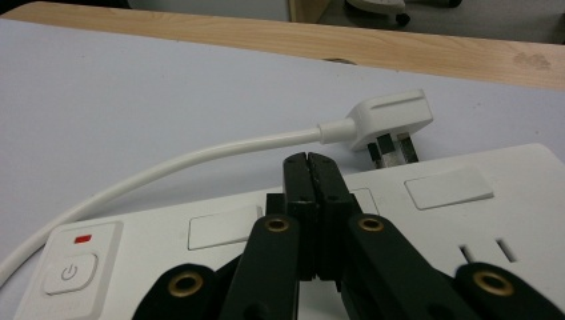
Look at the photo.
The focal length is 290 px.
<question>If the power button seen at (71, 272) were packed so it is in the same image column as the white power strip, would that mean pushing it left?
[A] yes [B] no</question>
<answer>B</answer>
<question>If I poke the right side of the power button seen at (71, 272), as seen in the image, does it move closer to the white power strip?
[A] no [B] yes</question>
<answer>A</answer>
